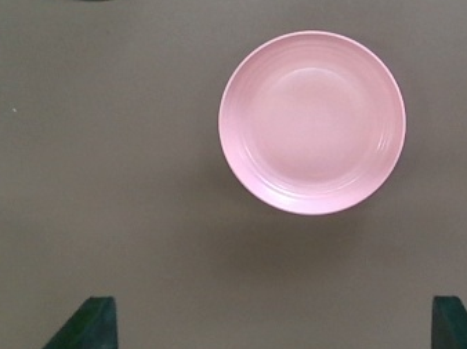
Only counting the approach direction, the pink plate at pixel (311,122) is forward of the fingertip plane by 43 centimeters.
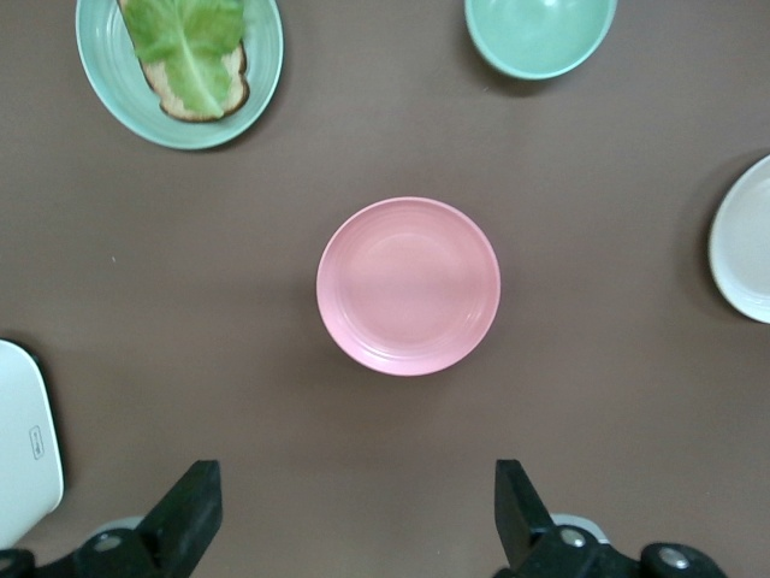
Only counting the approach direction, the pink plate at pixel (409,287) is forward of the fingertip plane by 37 centimeters.
